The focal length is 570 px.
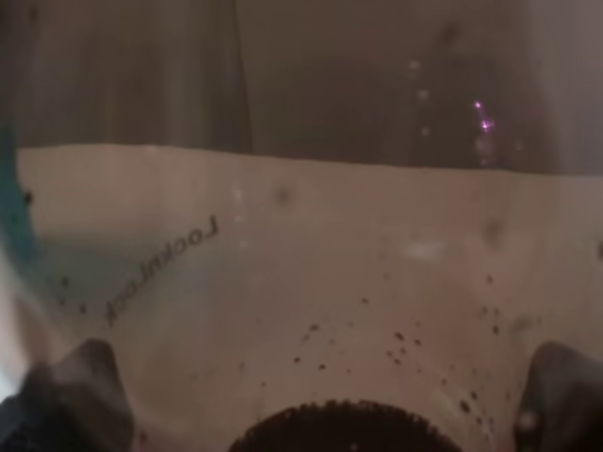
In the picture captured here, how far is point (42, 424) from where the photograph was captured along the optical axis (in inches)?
3.67

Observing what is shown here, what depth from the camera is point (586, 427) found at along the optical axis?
99 millimetres
